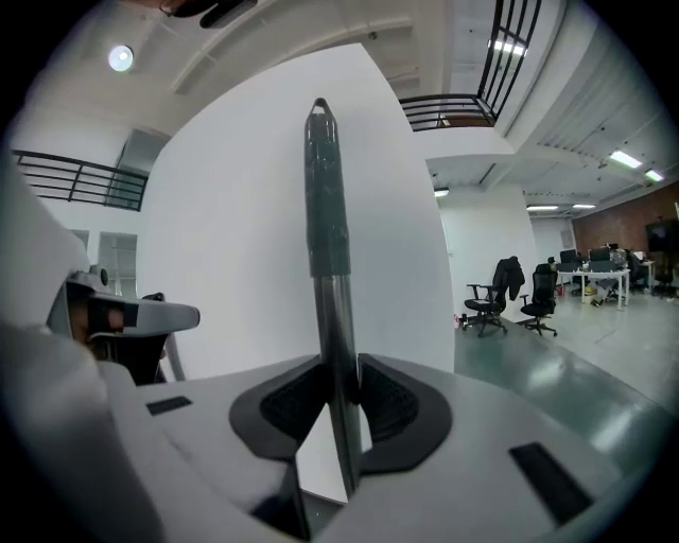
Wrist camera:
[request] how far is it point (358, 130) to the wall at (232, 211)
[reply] Estimated: 16.4 inches.
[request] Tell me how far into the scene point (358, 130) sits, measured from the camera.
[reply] Roughly 11.2 inches from the viewpoint.
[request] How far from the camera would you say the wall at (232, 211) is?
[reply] Maybe 16.4 inches.
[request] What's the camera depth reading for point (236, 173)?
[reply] 16.5 inches.
